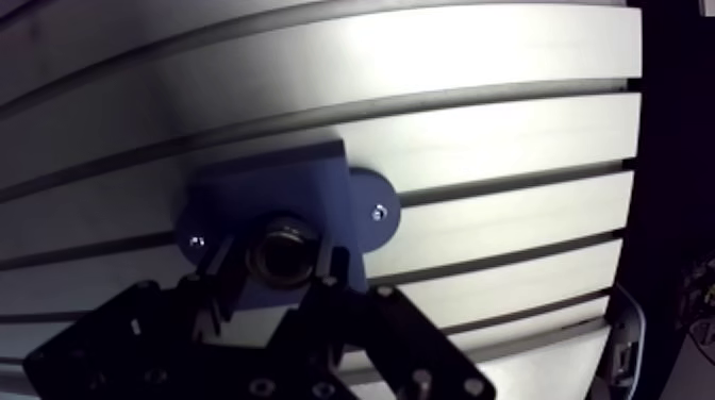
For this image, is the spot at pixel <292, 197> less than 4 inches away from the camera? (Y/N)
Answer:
N.
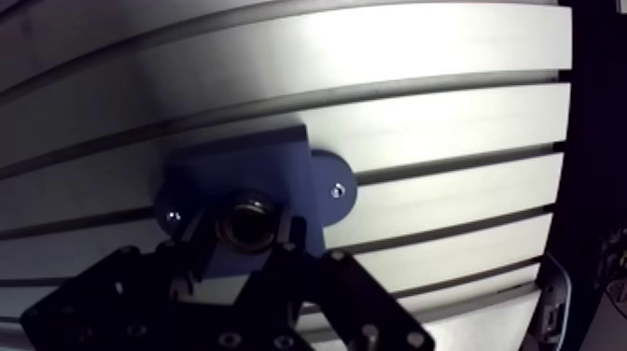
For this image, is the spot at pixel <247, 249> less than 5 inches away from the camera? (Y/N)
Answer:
N.
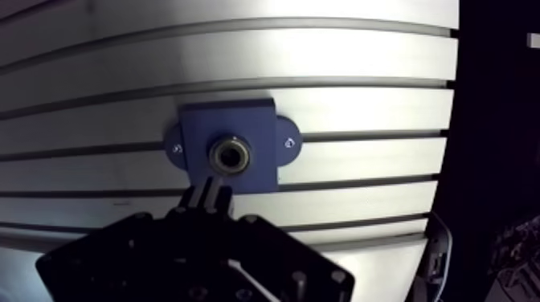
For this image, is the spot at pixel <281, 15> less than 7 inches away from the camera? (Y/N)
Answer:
N.
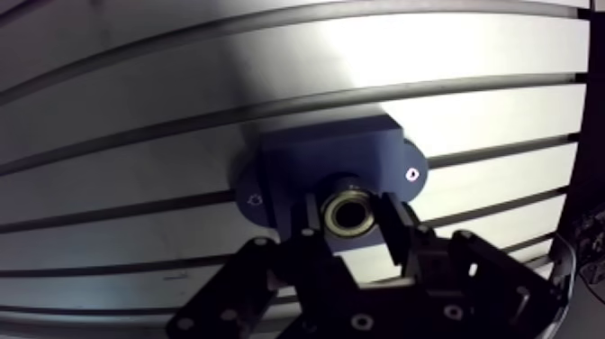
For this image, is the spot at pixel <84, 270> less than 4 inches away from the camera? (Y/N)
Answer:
N.
